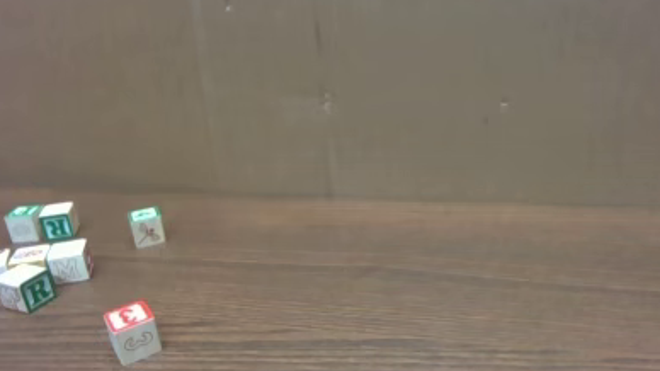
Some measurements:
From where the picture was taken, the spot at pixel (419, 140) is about 60.6 centimeters away.
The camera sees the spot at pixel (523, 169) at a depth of 58.6 centimeters.
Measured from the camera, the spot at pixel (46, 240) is 60.8 centimeters away.
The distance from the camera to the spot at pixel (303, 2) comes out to 58.4 centimeters.
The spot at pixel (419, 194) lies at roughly 63.0 centimeters from the camera.
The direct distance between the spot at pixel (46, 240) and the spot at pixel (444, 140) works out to 44.4 centimeters.
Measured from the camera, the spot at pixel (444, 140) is 59.8 centimeters away.
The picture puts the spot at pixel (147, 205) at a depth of 68.1 centimeters.
